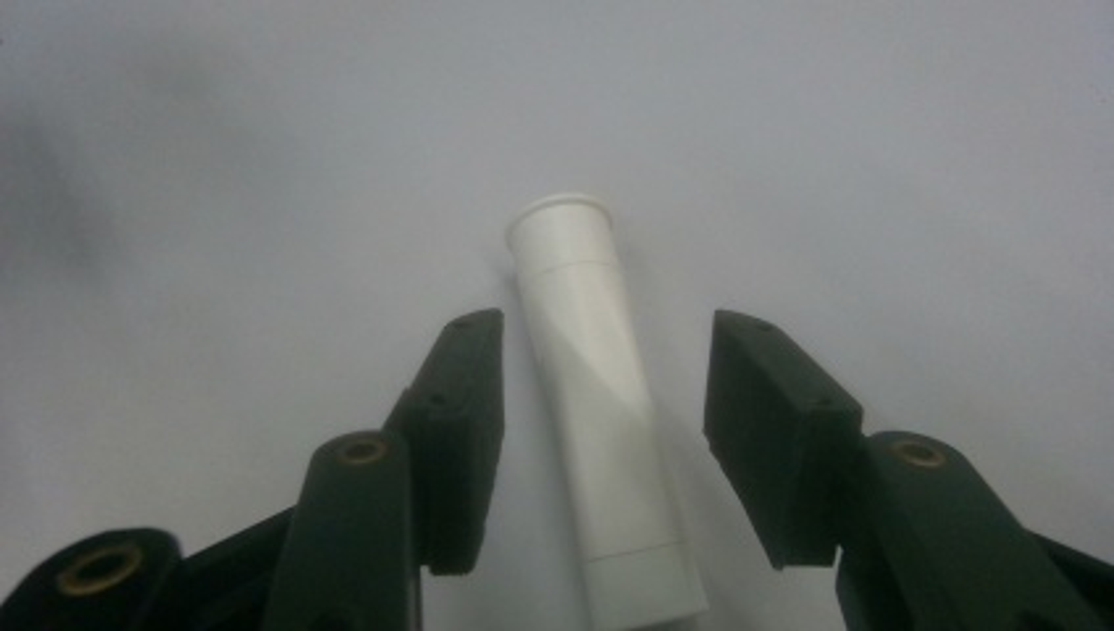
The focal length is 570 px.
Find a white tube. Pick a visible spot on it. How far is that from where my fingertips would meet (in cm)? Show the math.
Where the fingertips would meet: at (601, 349), depth ≈ 11.2 cm
White tube: at (639, 569), depth ≈ 9.7 cm
Forward = object depth - fingertip depth = 9.7 - 11.2 = -1.5 cm
Right of the fingertips ≈ 0.5 cm
Down from the fingertips ≈ 3.6 cm
Total distance = √(forward² + right² + down²) = √((-1.5)² + 0.5² + 3.6²) = 3.9 cm
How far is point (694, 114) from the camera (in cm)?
17.8
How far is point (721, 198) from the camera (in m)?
0.161
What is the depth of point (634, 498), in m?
0.102
